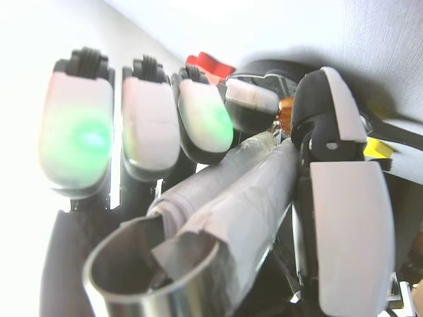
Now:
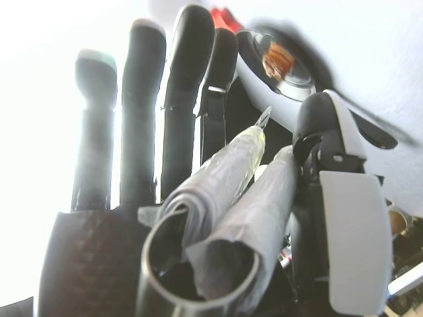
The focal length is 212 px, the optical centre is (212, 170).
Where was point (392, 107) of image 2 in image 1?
out of view
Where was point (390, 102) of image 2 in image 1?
out of view
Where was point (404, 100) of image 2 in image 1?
out of view
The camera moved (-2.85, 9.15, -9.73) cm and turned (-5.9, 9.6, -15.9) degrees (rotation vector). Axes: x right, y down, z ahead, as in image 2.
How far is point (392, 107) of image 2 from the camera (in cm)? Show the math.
Match in image 1: out of view, so can't triangulate
Estimated depth ~ 23.6 cm
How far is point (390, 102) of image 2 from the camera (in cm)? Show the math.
Match in image 1: out of view, so can't triangulate
Estimated depth ~ 23.1 cm
